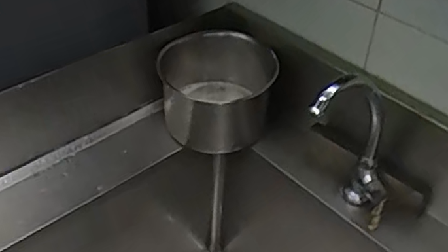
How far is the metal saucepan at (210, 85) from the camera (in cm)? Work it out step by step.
Edges: (156, 69), (279, 69)
Real span: about 20.9 cm
Span in the image = 279 - 156 = 123 px
Focal length: about 520 px
Distance = focal length * real span / span in the image = 520 * 20.9 / 123 = 88.4 cm
